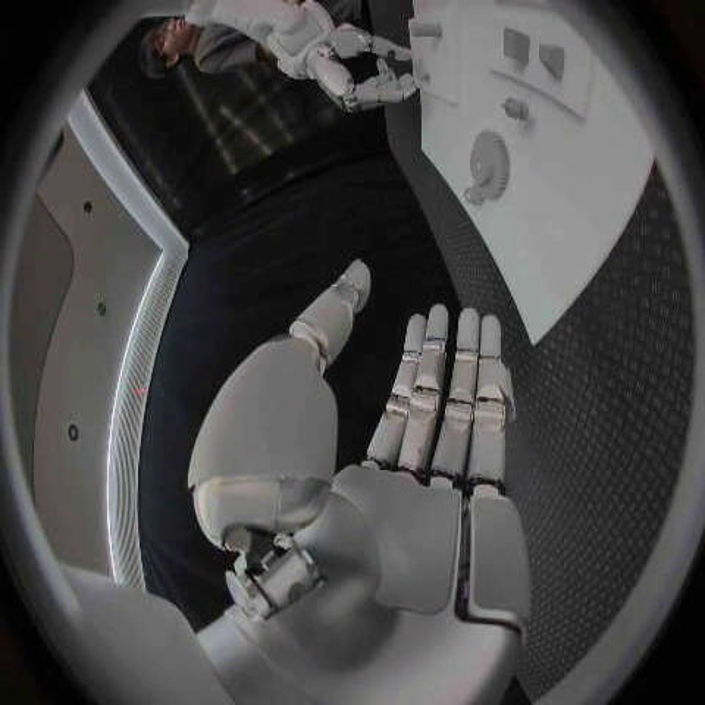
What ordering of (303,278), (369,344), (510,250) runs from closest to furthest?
(510,250)
(369,344)
(303,278)

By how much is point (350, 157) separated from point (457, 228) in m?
1.372

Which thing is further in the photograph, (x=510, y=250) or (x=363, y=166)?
(x=363, y=166)

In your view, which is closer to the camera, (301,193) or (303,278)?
(303,278)

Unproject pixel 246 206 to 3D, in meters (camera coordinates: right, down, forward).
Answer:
(-0.915, -1.006, 1.381)

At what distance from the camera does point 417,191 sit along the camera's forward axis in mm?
403

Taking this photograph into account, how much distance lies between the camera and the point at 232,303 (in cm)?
107.9

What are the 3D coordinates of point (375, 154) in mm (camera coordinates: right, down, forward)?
(153, -1169, 1188)

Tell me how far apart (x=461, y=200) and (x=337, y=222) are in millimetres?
999

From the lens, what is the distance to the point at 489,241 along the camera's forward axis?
0.638 ft

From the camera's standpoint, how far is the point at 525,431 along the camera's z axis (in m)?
0.187

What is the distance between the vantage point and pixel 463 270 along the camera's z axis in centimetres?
29.1

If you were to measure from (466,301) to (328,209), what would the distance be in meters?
1.119

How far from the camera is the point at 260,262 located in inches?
44.19

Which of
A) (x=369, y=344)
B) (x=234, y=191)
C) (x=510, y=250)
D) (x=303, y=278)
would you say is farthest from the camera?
(x=234, y=191)

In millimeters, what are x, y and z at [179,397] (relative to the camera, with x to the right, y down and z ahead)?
(-1120, 219, 995)

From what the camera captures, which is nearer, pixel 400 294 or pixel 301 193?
pixel 400 294

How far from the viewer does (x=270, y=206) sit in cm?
129.8

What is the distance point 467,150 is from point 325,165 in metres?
1.452

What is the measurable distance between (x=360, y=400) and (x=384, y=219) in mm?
823

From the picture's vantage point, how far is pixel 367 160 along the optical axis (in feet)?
4.040

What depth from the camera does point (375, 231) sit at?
1018 millimetres

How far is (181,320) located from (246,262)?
2.233ft
